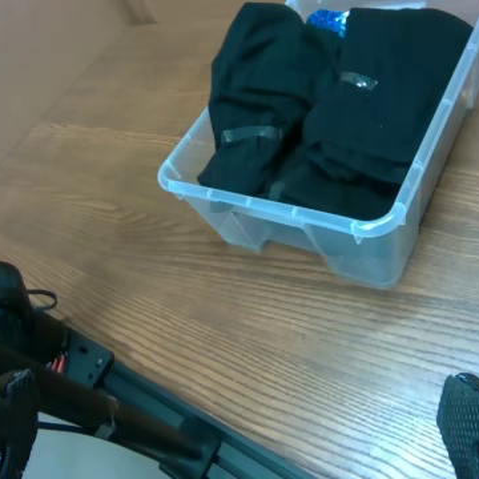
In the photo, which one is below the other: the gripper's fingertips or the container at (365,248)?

In the photo, the gripper's fingertips are below the container at (365,248).

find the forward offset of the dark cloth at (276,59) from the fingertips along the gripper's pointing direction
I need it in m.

Projected onto the approach axis, the distance from the fingertips to the dark cloth at (276,59) comes to 0.445 m.

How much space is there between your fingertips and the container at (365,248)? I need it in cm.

The distance separating the container at (365,248) from the fingertips is 31.4 cm.

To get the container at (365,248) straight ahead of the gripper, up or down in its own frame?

For pointing at the container at (365,248), the required vertical shift in the tool frame is down.

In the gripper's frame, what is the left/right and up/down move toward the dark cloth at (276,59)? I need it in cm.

The alignment correction needed for the dark cloth at (276,59) in the tool frame is 3.9 cm to the right and 5.3 cm up.

